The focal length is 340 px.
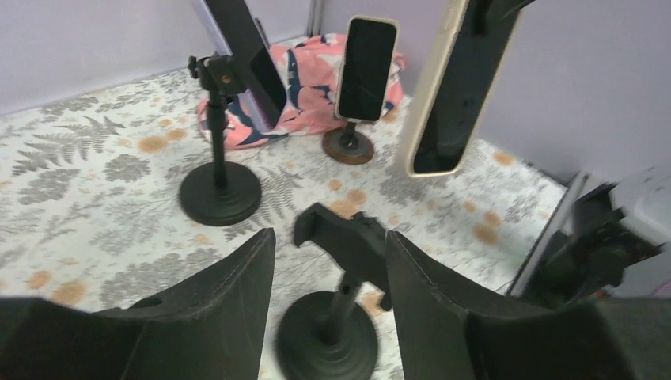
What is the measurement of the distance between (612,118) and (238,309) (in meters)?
0.75

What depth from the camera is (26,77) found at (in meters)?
0.53

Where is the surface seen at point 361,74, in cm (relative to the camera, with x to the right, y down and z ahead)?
(3.6, -18.0, 51.0)

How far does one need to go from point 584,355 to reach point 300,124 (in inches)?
22.70

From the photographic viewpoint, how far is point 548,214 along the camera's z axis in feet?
1.86

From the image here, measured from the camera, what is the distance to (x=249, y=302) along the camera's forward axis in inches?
4.06

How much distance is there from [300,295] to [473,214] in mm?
307

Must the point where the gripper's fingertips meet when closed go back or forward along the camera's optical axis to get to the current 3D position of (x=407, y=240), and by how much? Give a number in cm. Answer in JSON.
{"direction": "back", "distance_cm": 2.0}

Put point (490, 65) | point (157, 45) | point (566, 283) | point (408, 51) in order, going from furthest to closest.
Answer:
point (408, 51), point (157, 45), point (566, 283), point (490, 65)

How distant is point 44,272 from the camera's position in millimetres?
366

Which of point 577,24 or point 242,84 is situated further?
point 577,24

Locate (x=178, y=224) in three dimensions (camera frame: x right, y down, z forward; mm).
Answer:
(-204, 39, 435)

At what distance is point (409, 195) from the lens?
1.785ft

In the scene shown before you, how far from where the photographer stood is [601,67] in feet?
1.90

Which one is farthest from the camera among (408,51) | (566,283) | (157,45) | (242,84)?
(408,51)

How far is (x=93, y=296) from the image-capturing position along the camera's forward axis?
0.36 m

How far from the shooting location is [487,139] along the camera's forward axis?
0.70m

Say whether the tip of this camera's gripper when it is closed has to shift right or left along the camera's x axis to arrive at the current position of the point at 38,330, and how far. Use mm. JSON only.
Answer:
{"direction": "left", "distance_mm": 29}

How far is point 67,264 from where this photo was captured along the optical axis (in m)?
0.38

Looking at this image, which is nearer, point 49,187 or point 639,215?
point 639,215

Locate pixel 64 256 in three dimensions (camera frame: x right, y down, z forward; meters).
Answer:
(-0.309, 0.072, 0.381)

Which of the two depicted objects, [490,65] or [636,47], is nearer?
[490,65]

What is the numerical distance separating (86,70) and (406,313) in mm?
707

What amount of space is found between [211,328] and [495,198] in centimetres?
58.4

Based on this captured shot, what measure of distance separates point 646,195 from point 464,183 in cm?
27.0

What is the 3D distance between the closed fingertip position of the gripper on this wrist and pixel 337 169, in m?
0.41

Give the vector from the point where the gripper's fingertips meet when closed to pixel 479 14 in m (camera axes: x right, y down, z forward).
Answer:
(0.079, -0.114, 0.031)
